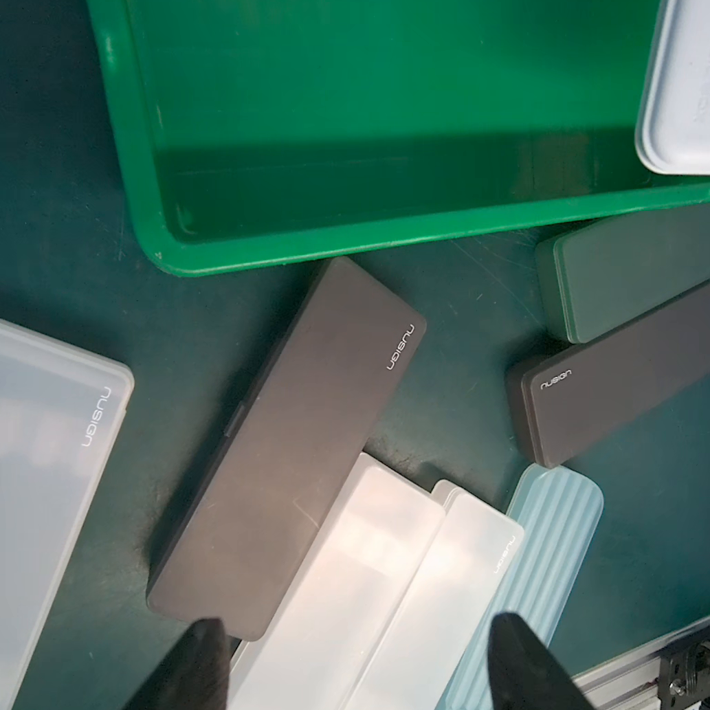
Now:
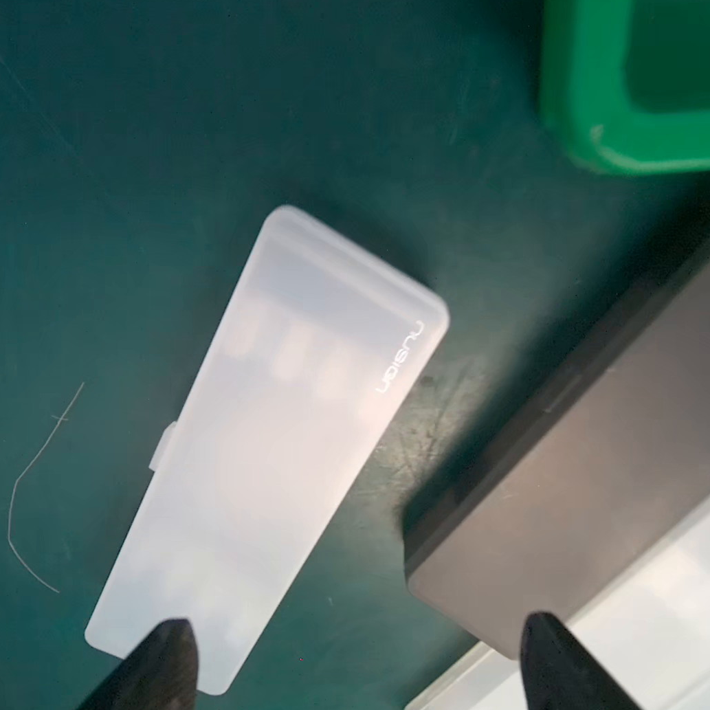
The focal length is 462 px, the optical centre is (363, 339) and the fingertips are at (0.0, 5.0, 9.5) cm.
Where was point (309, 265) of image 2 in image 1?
[5, 358]
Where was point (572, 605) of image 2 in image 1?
[287, 578]
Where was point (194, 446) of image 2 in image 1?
out of view
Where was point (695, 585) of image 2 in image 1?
[367, 538]
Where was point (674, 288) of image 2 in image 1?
[285, 340]
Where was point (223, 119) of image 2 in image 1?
out of view
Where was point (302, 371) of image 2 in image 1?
[15, 445]
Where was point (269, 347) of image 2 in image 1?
out of view
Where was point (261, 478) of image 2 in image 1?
out of view
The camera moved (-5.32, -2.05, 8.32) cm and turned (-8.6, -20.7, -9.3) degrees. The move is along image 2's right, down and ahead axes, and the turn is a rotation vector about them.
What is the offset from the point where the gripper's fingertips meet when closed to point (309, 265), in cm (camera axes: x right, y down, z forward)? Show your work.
In image 1: (5, 358)
Lens distortion: small
With the camera's turn undone = (5, 358) rotated by (8.6, 20.7, 9.3) degrees = (225, 254)
Disparity in x = 225 − 309 = -84 px
Pixels from centre = 225 − 363 = -138 px
Depth = (focal length × move right − pixels from centre × move ahead) / disparity = (462 × (-5.32) − (-138) × 8.32) / (-84) = (-2457.84 − (-1148.16)) / (-84) = -1309.68 / (-84) = 15.6 cm
Right of the camera ≈ -1.8 cm
Down from the camera ≈ -2.3 cm
From the fingertips = (right, down, depth) − fingertips = (-1.8, -2.3, 15.6) − (0.0, 5.0, 9.5) = (-1.8, -7.3, 6.1) cm
Between the fingers? no
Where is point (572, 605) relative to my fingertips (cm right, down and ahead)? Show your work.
In image 1: (287, 578)
Lens distortion: small
With the camera's turn undone = (287, 578) rotated by (8.6, 20.7, 9.3) degrees = (425, 493)
Disparity in x = 425 − 572 = -147 px
Pixels from centre = 425 − 363 = 62 px
Depth = (focal length × move right − pixels from centre × move ahead) / disparity = (462 × (-5.32) − 62 × 8.32) / (-147) = (-2457.84 − 515.84) / (-147) = -2973.68 / (-147) = 20.2 cm
Right of the camera ≈ 9.2 cm
Down from the camera ≈ 10.8 cm
From the fingertips = (right, down, depth) − fingertips = (9.2, 10.8, 20.2) − (0.0, 5.0, 9.5) = (9.2, 5.8, 10.7) cm
Between the fingers? no
